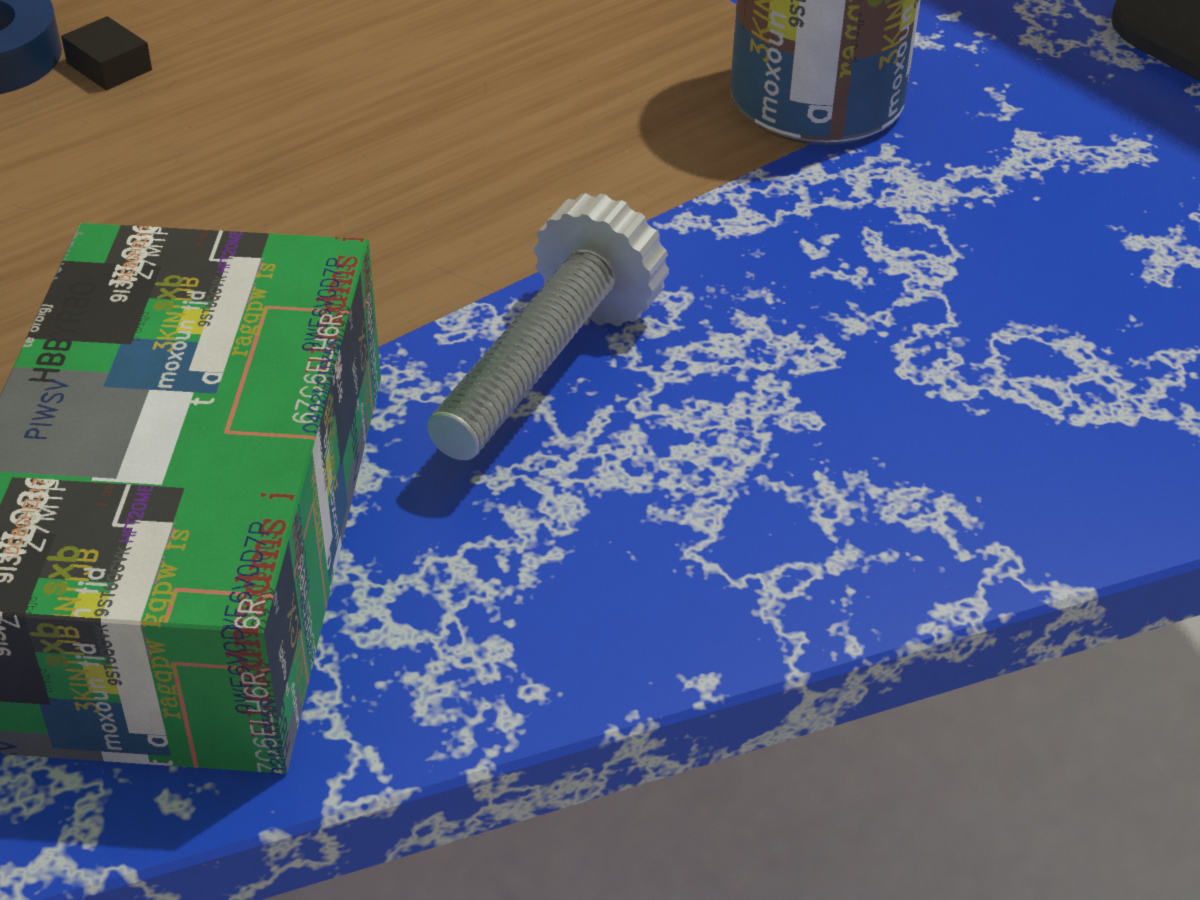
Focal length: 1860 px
Which has the lower depth value, the box located at x=179, y=492 or the block located at x=106, y=53?
=> The box
From where this photo was taken, how far away is the bolt located at x=583, y=281? Give it in millimetres.
=> 649 millimeters
How far away does the surface at x=216, y=742 sit from the point where this was shot? Give it in millimetres.
=> 524 millimeters
Find the real distance, not the image one, between the bolt located at x=583, y=281 and the block located at x=106, y=53. Give it in millimetres.
=> 267 millimeters
How far apart are the surface at x=612, y=801 and the box located at x=179, y=492 in real space, point to point? Give it in millimetres.
=> 829 millimeters
Please tell me the depth of the surface at x=50, y=530 as seen from the camera. Give it in millimetres.
=> 515 millimeters
Is the surface at x=612, y=801 nearer the camera than the surface at x=677, y=432 is?
=> No
